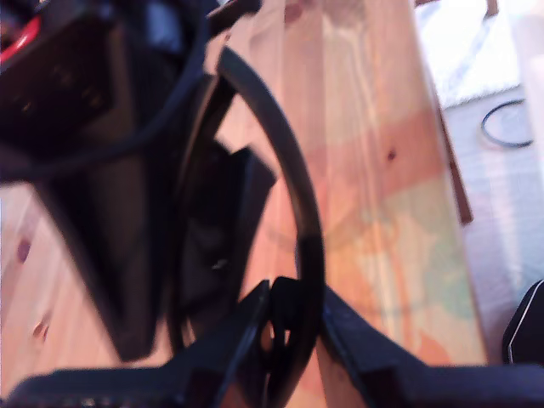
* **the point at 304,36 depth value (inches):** 16
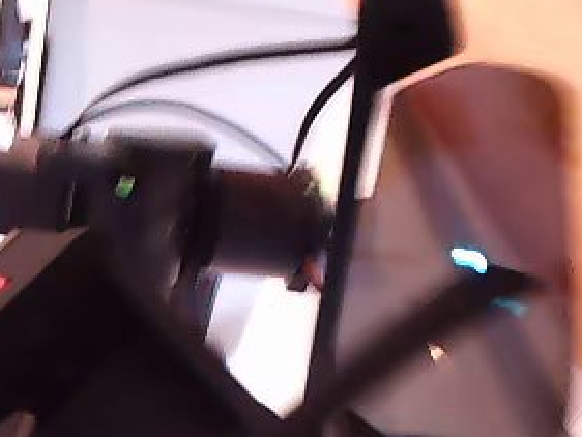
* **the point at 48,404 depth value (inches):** 7
